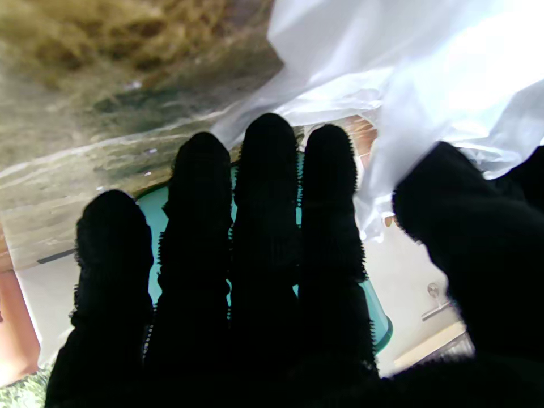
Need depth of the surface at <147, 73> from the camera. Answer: 0.067 m
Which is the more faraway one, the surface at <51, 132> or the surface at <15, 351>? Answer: The surface at <15, 351>
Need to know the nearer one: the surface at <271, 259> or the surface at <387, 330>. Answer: The surface at <271, 259>
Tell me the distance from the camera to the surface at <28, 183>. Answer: 0.107 m
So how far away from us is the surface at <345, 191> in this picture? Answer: 0.101 m
